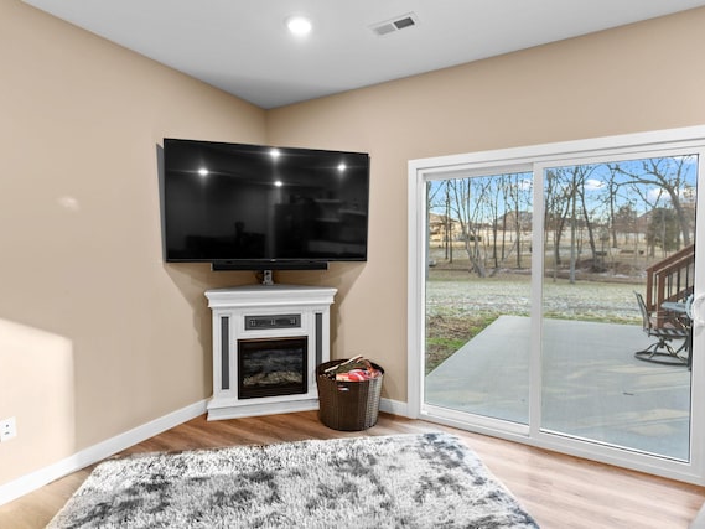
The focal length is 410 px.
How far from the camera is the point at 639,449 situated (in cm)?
247

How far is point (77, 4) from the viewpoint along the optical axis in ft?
7.13

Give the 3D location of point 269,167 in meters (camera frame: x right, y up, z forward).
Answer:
(-0.65, 0.75, 3.16)

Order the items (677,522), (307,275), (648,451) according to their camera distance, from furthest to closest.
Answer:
(307,275) → (648,451) → (677,522)

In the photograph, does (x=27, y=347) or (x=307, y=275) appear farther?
(x=307, y=275)

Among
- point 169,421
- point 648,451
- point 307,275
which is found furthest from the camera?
point 307,275

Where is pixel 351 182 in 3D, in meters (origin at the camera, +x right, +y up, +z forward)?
(-0.01, 0.65, 3.24)

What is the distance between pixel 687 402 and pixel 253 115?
149 inches

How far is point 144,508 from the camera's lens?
201 cm

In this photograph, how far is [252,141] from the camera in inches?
144

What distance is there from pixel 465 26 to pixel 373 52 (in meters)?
0.61

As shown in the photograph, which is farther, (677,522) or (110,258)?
(110,258)

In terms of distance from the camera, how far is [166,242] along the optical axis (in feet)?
9.49

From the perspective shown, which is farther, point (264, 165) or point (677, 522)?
point (264, 165)

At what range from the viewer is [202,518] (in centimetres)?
194

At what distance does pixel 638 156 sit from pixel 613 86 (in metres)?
0.45

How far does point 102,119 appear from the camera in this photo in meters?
2.53

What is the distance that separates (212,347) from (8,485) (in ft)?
4.79

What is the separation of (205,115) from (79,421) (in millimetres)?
2327

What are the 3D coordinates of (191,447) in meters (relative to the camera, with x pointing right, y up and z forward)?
(-1.07, -1.22, 2.70)

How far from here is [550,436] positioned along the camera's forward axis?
8.81ft

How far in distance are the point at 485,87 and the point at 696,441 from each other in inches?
98.1

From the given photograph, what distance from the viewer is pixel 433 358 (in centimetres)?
325
